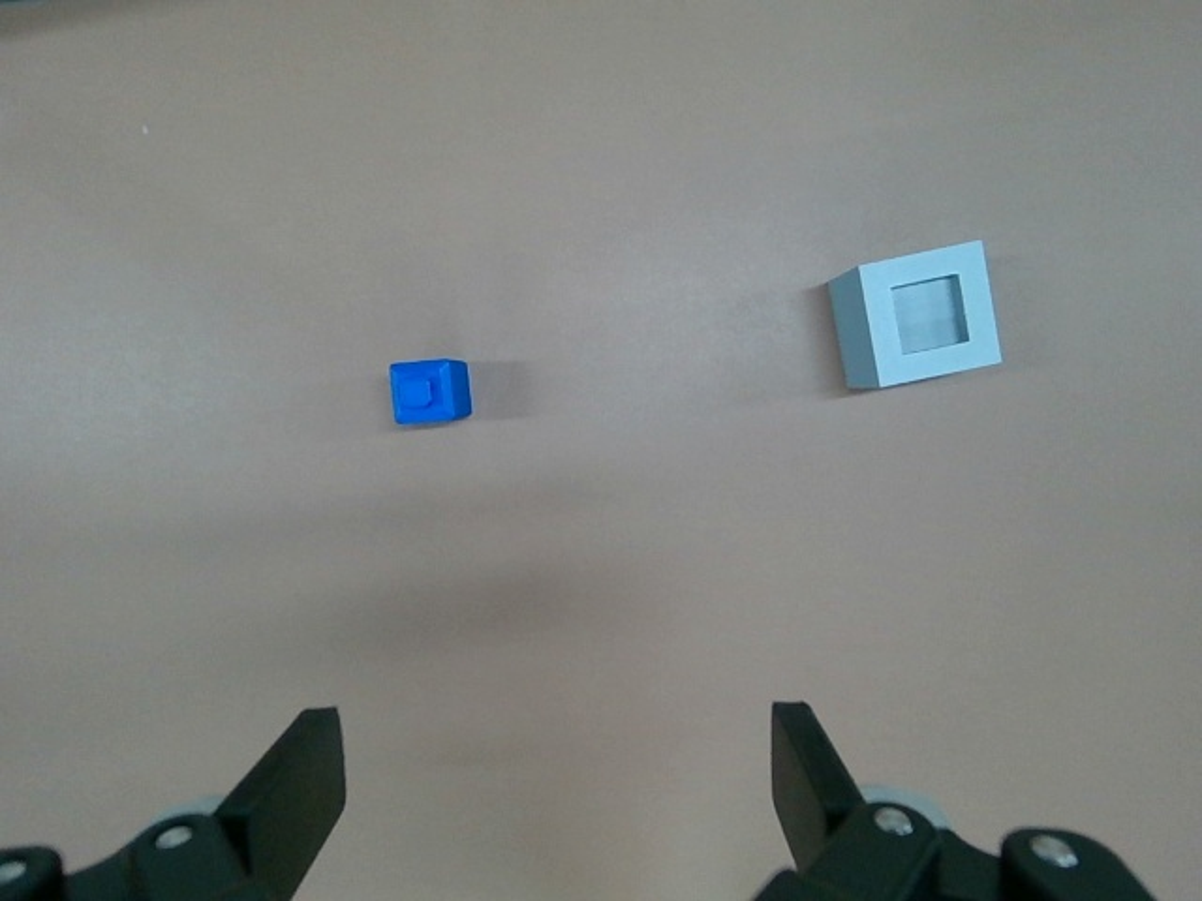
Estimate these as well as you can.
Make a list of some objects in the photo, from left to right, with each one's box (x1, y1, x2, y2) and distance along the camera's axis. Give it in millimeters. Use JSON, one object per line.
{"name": "blue toy block", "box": [391, 359, 471, 426], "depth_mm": 534}
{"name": "blue toy block", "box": [828, 240, 1001, 389], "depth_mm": 536}

